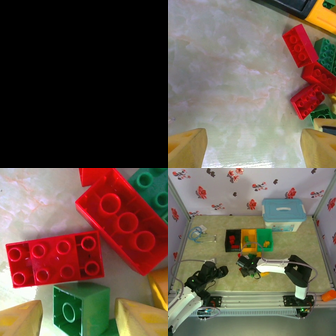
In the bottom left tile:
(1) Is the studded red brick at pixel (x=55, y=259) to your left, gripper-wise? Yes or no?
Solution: yes
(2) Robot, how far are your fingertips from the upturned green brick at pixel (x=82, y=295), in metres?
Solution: Distance is 0.01 m.
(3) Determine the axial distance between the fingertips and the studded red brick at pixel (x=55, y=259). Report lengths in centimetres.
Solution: Something like 1 cm.
